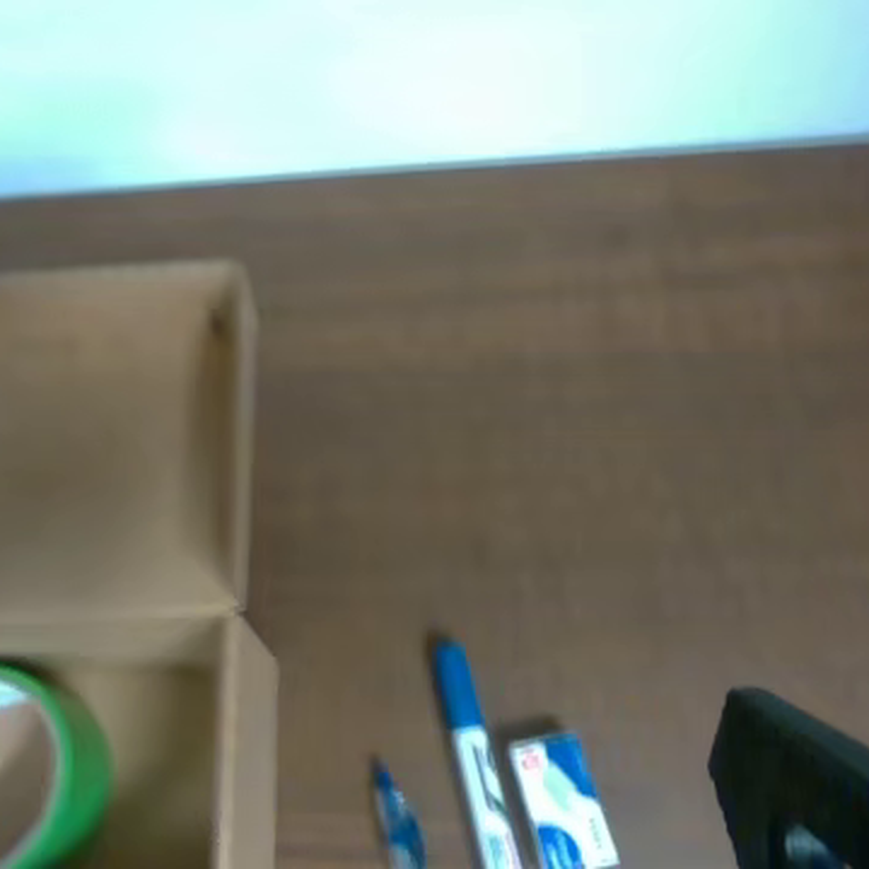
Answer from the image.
Compute the depth of the tape roll in camera coordinates. (in inches) A rough figure will do. Use a full sentence.

Judging by eye, the tape roll is 15 inches from the camera.

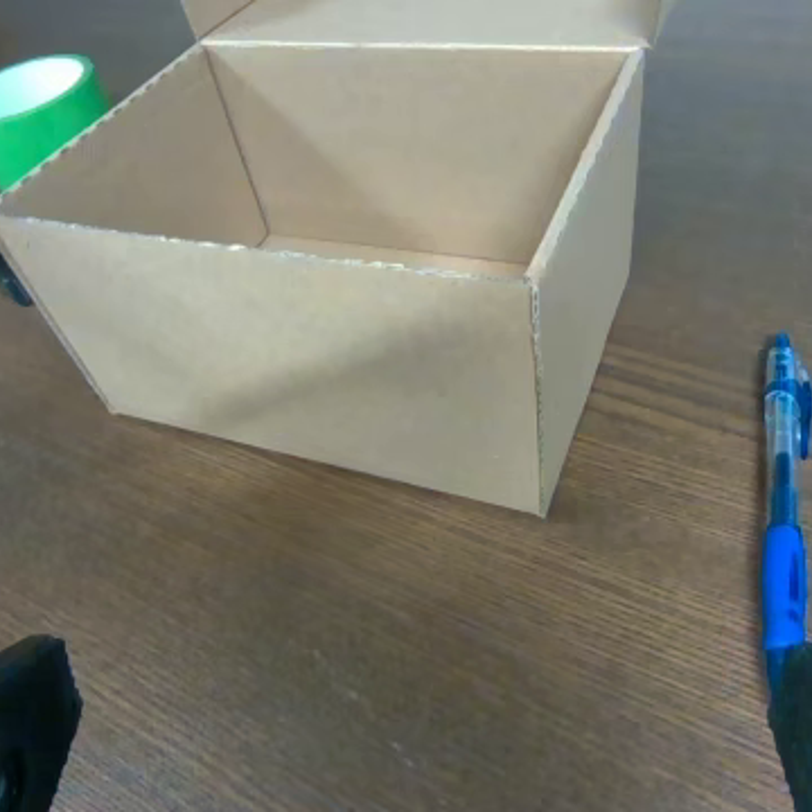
Compute the depth of the box at x=359, y=122 in camera coordinates. (in inches) A rough figure will do. Use a full sentence.

Judging by eye, the box at x=359, y=122 is 13 inches from the camera.

